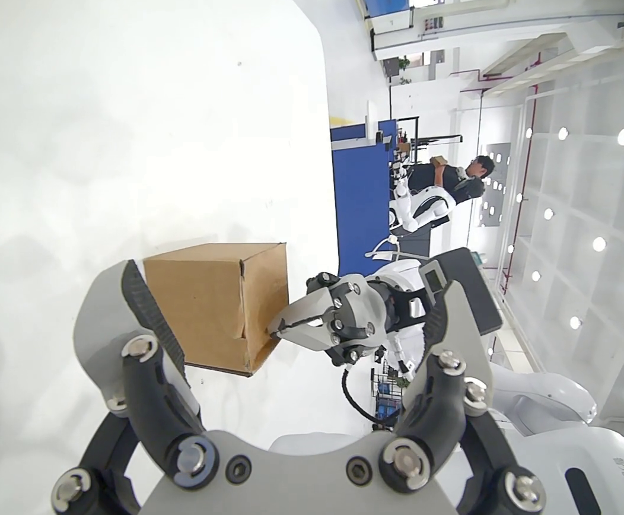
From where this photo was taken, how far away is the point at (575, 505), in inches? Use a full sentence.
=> The range from the camera to the point at (575, 505) is 12.0 inches.
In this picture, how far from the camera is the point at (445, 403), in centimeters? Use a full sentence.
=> The point at (445, 403) appears at a camera distance of 7.0 centimeters.
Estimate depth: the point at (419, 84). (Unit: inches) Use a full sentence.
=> The camera sees the point at (419, 84) at a depth of 247.7 inches.
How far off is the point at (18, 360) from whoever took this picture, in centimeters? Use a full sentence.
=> From the viewpoint of this photo, the point at (18, 360) is 12.2 centimeters away.
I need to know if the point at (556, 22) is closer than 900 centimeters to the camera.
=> Yes.
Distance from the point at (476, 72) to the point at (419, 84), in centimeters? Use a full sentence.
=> Going straight from the point at (419, 84) to the point at (476, 72) covers 125.9 centimeters.
